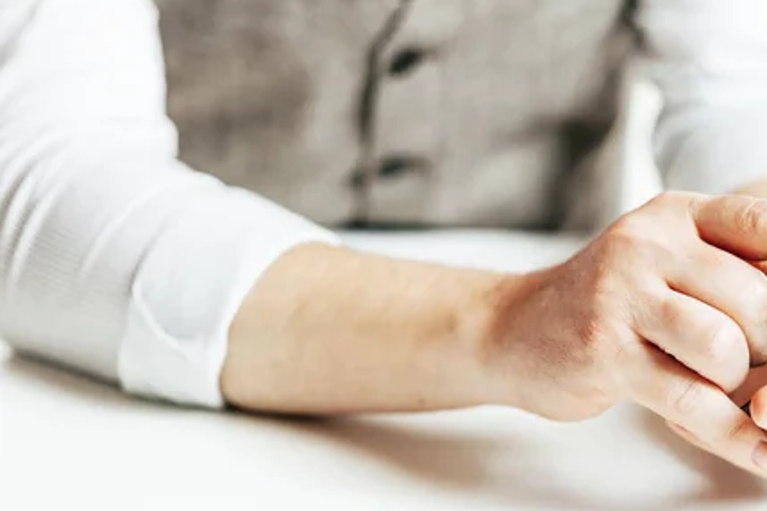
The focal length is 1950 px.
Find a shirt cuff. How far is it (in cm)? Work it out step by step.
Location: (202, 293)
Edges: (136, 393), (263, 199)
Size in the image = sqrt((263 - 136)^2 + (393 - 199)^2) = 232 px
Actual size: about 10.3 cm
Distance from the camera = focal length * actual size / size in the image = 1950 * 10.3 / 232 = 86.6 cm
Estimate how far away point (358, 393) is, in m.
0.858
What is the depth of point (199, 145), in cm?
111.0
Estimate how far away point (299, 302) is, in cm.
85.6
